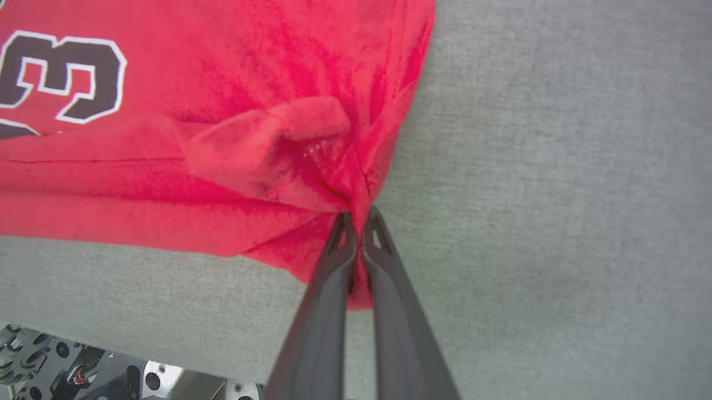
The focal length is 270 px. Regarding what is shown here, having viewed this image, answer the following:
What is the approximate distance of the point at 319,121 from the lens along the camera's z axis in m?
0.12

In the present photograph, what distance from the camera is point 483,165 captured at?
12.5 centimetres

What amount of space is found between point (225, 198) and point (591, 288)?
18.7 centimetres

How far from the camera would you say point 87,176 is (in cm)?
13.7

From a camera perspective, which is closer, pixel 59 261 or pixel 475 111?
pixel 475 111

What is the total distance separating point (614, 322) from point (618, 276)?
0.083 feet

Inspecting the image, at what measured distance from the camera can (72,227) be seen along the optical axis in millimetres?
142

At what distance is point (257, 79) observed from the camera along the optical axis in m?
0.12

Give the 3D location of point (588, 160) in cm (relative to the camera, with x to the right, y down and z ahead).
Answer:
(10.8, -1.7, 12.3)

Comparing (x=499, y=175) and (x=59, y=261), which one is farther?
(x=59, y=261)

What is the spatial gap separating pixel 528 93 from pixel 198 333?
212 mm

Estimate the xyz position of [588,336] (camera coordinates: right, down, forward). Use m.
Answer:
(0.121, 0.072, 0.135)

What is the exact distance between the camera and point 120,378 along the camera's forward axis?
39.6cm

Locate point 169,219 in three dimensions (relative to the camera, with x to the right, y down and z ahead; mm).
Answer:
(-93, 11, 135)

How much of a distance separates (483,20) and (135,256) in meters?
0.21

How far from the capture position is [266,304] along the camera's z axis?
5.67 inches

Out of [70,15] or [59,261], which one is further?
[59,261]

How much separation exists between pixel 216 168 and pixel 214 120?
0.085 ft

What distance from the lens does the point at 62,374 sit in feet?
1.25

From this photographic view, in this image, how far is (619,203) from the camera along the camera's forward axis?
0.12m

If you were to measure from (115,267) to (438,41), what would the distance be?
0.673ft
